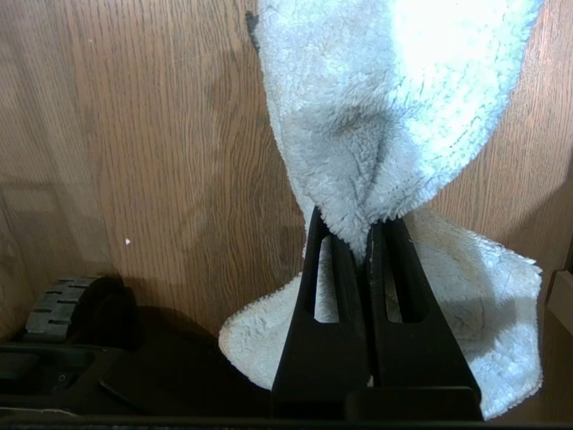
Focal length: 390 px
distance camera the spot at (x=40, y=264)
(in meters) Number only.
0.568
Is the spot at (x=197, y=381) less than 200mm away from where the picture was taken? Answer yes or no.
no
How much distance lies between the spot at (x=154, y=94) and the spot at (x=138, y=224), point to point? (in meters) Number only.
0.173
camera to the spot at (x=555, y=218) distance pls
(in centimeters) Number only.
46.3
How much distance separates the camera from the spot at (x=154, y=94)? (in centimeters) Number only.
46.4
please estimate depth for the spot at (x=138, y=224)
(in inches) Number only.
20.8
